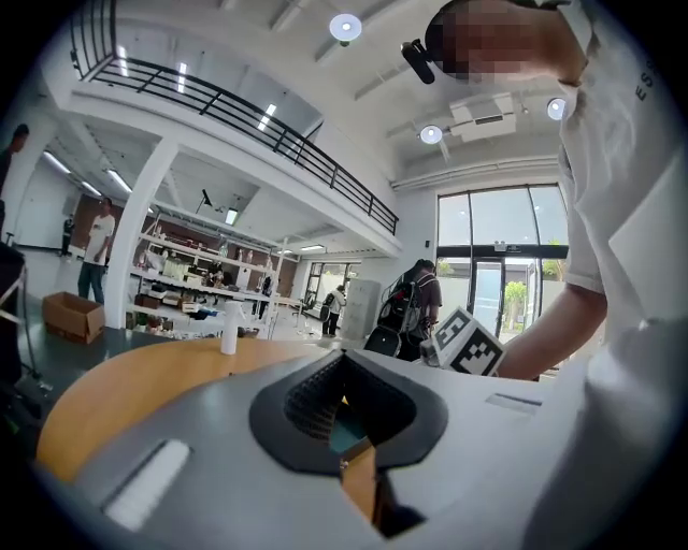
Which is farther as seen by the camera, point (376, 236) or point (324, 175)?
point (376, 236)

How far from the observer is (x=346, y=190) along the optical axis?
3427 mm

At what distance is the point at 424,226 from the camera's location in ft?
14.001

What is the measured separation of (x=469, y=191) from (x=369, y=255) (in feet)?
11.807

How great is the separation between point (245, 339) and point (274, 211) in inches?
132.59

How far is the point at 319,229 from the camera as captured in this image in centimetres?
423.7

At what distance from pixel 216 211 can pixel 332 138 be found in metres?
3.179

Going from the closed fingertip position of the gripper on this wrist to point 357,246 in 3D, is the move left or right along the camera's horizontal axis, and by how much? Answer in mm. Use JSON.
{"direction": "right", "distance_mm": 412}

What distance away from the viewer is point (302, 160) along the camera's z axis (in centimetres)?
272.9

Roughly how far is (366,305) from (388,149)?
4796 mm

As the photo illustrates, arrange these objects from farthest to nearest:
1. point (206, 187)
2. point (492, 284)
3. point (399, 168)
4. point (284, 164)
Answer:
1. point (399, 168)
2. point (492, 284)
3. point (206, 187)
4. point (284, 164)

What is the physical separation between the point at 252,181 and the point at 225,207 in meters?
1.717

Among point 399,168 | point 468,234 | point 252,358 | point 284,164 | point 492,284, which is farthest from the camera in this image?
point 399,168

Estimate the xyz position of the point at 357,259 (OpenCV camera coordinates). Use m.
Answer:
(0.463, -0.498, 5.599)

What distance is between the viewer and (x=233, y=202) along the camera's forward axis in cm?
313.6

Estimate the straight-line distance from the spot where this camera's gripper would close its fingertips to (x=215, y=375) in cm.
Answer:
50.5

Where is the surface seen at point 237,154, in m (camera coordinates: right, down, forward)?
(-1.423, -1.596, 1.635)

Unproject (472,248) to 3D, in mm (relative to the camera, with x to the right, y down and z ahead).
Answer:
(3256, -637, 3472)

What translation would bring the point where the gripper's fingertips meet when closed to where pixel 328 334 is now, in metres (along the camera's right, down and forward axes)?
(-0.450, 1.669, 4.289)

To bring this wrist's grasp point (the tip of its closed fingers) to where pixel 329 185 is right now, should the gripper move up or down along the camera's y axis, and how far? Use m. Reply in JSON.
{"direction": "up", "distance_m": 1.859}

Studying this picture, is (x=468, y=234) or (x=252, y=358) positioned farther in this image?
(x=468, y=234)

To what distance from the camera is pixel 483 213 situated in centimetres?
337.4

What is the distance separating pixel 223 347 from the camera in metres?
0.483

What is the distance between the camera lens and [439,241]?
4.132 metres

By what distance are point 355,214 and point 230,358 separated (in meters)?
3.225

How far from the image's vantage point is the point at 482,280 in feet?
10.676

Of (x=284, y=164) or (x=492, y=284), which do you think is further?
(x=492, y=284)
